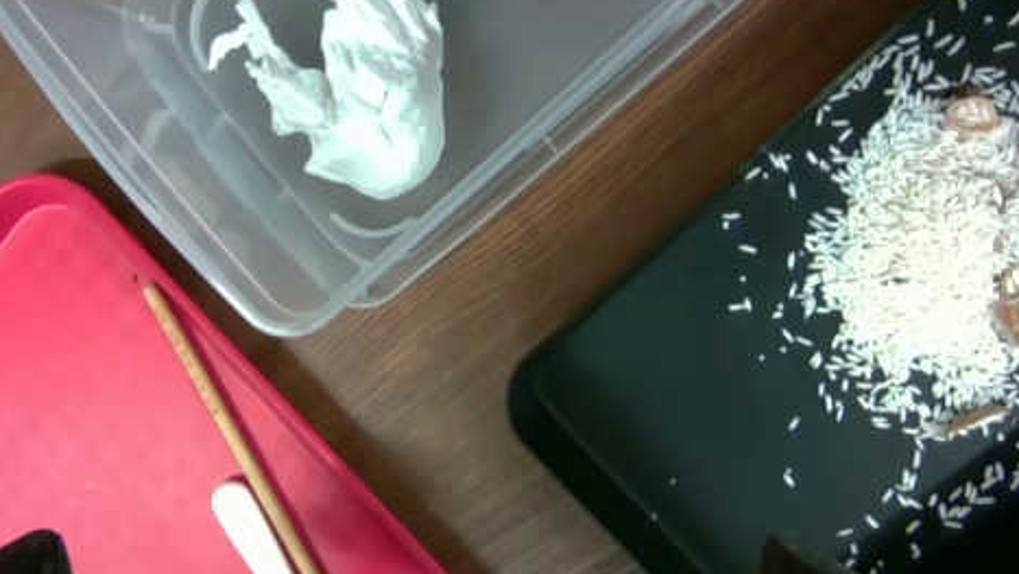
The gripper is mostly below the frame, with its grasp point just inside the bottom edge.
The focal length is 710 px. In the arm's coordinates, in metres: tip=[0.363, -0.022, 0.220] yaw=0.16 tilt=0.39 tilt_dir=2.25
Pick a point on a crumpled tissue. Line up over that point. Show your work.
Crumpled tissue: at (352, 79)
Going straight down, the gripper lands at: (514, 337)
Gap right in the image ≈ -0.063 m
Gap up in the image ≈ 0.106 m
Image right, in the arm's axes = (cos(yaw), sin(yaw)) = (cos(0.16), sin(0.16)) = (0.987, 0.159)
Image up, in the arm's axes = (-sin(yaw), cos(yaw)) = (-0.159, 0.987)
Move = gap right × image right + gap up × image up = -0.063 × (0.987, 0.159) + 0.106 × (-0.159, 0.987) = (-0.079, 0.095) m
New position = tip + move = (0.363, -0.022) + (-0.079, 0.095) = (0.284, 0.073) m
Distance to move = √((-0.079)² + 0.095²) = 0.124 m
Lined up before moving (within 0.02 m)? 0.124 ≥ 0.02, so no
